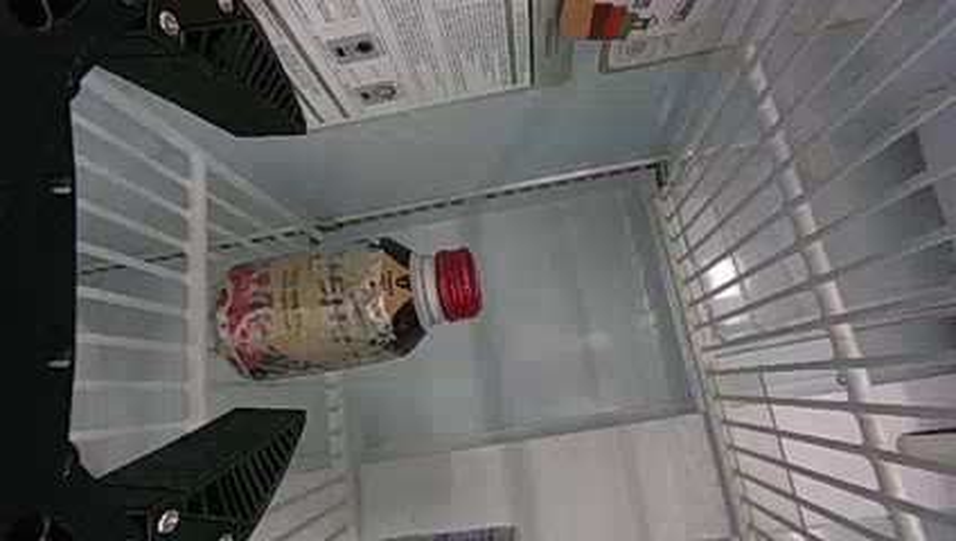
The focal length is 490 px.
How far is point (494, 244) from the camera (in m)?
0.41
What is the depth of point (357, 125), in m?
0.28
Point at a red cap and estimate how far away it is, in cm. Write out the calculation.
Position in the image: (456, 269)
Opposite edges: (452, 251), (463, 318)
Span in pixels = √((463 − 452)² + (318 − 251)²) = 68 px
Actual span ≈ 3.4 cm
Depth = focal length × actual span ÷ span in pixels = 490 × 3.4 ÷ 68 = 24.5 cm
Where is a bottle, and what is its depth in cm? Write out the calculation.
Position in the image: (321, 312)
Opposite edges: (215, 331), (476, 280)
Span in pixels = √((476 − 215)² + (331 − 280)²) = 266 px
Actual span ≈ 12.9 cm
Depth = focal length × actual span ÷ span in pixels = 490 × 12.9 ÷ 266 = 23.8 cm
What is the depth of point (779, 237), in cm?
35.0
